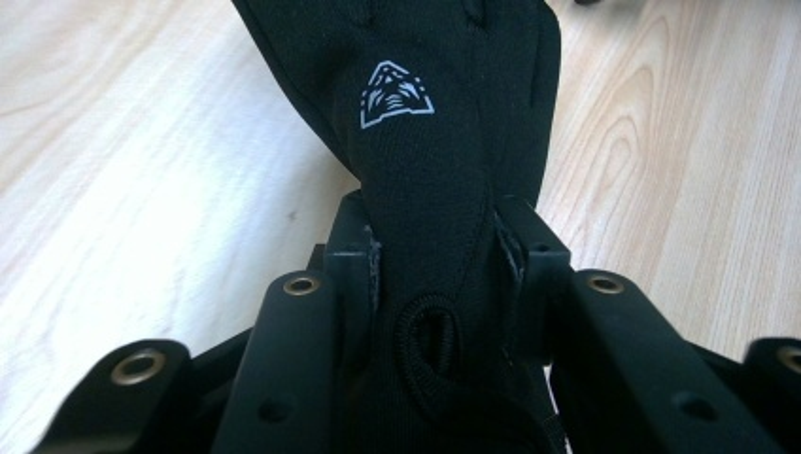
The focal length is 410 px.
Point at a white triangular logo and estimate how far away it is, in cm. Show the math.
Position in the image: (397, 91)
Opposite edges: (359, 98), (424, 83)
Span in the image = √((424 − 359)² + (98 − 83)²) = 67 px
Real span ≈ 1.6 cm
Distance from the camera = focal length × real span / span in the image = 410 × 1.6 / 67 = 9.8 cm
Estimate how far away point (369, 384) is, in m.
0.083
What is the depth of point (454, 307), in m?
0.085
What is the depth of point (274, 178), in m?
0.174
